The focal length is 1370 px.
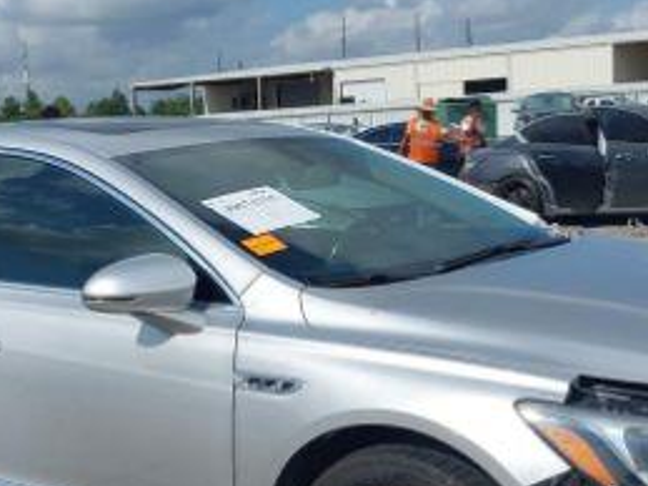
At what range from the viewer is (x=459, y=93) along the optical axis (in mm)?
59191

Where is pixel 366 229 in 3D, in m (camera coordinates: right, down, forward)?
(0.14, -0.04, 4.50)

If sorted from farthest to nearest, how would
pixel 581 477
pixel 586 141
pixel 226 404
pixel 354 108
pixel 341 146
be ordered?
pixel 354 108 → pixel 586 141 → pixel 341 146 → pixel 226 404 → pixel 581 477

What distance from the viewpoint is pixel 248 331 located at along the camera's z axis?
387 centimetres

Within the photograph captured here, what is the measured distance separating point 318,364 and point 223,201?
0.82 meters

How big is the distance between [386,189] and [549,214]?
477 inches

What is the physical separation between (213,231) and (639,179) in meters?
12.7

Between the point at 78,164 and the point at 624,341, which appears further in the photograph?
the point at 78,164

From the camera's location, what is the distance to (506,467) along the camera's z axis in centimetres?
335

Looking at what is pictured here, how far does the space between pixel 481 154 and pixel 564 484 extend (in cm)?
1420

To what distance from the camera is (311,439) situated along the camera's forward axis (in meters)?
3.69

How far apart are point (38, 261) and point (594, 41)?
177 feet

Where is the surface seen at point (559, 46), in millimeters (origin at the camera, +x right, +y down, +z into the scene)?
(9612, -7970, 57352)

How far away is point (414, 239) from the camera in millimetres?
4536

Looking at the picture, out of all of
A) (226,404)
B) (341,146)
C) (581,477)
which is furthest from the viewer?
(341,146)

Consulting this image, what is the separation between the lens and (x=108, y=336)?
413 cm

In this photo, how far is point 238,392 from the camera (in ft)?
12.6

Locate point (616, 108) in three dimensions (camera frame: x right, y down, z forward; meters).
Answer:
(3.55, -1.61, 16.94)

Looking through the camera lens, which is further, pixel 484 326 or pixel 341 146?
pixel 341 146

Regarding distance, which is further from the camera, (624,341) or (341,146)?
(341,146)

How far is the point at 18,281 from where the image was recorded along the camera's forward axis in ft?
14.7

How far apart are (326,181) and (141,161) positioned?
2.17ft

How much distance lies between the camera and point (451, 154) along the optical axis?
1518 centimetres
